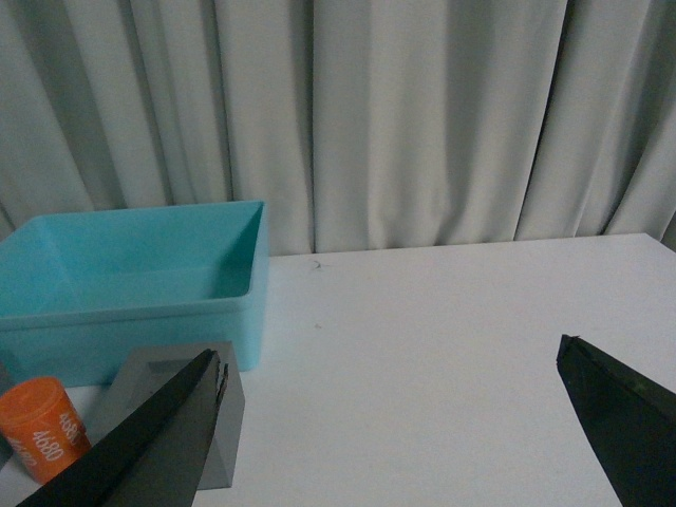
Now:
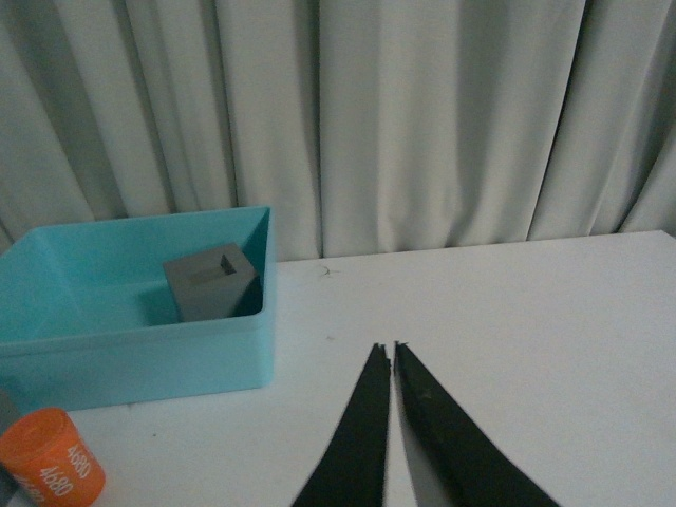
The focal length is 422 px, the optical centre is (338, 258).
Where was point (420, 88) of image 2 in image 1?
[410, 89]
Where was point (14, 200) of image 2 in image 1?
[17, 188]
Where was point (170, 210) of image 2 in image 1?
[168, 203]
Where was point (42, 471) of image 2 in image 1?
[35, 434]
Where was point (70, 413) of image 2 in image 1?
[63, 390]
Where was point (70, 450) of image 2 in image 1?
[61, 416]
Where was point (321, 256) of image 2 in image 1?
[313, 251]
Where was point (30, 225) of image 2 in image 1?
[31, 213]
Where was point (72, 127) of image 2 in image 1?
[75, 119]
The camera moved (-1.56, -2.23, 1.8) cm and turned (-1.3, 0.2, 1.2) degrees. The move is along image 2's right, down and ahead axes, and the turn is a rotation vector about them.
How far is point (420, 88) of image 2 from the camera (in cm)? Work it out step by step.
In image 1: (410, 89)
Lens distortion: small
With the camera's turn undone = (410, 89) rotated by (1.3, -0.2, -1.2) degrees = (405, 76)
Shift in x = 405 − 420 = -15 px
Pixels from centre = 405 − 338 = 67 px
Depth = (focal length × move right − pixels from centre × move ahead) ÷ shift = (422 × (-1.56) − 67 × 1.8) ÷ (-15) = (-658.32 − 120.6) ÷ (-15) = -778.92 ÷ (-15) = 51.9 cm
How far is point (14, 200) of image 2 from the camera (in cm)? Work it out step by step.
In image 1: (17, 188)
Lens distortion: small
With the camera's turn undone = (17, 188) rotated by (1.3, -0.2, -1.2) degrees = (12, 185)
Shift in y = 185 − 200 = -15 px
Pixels from centre = 185 − 258 = -73 px
Depth = (focal length × move down − pixels from centre × move ahead) ÷ shift = (422 × (-2.23) − (-73) × 1.8) ÷ (-15) = (-941.06 − (-131.4)) ÷ (-15) = -809.66 ÷ (-15) = 54.0 cm
